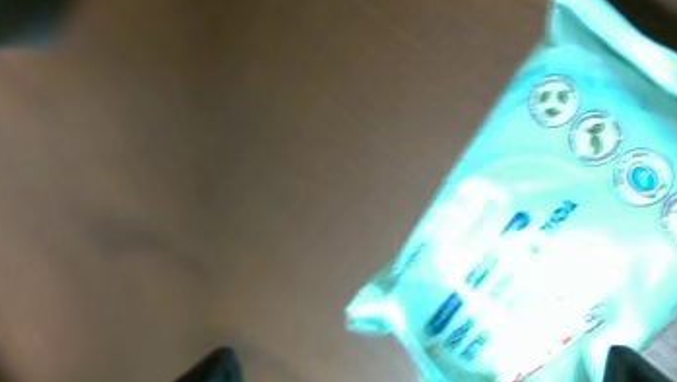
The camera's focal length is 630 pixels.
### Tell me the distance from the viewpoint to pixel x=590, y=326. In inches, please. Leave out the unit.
6.2

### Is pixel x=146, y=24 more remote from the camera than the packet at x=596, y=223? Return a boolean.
true

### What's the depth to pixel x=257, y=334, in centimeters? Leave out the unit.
28.7

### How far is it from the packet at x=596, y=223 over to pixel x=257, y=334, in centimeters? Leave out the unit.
17.7

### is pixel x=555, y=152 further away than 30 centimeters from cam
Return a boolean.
false

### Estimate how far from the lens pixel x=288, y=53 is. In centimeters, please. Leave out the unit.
25.7

